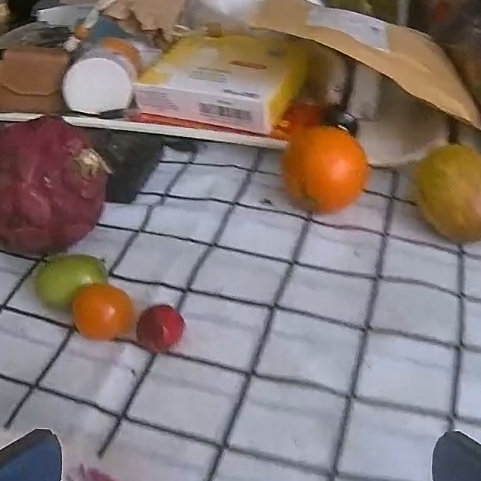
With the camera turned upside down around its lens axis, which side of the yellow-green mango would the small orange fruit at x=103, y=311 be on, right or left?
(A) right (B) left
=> A
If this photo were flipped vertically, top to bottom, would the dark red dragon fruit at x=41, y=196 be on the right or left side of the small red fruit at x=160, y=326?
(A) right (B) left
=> B
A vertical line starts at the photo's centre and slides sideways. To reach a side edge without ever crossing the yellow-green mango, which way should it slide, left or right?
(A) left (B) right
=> A
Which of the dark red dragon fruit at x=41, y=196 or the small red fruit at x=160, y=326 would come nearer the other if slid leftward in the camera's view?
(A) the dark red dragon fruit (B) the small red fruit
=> B
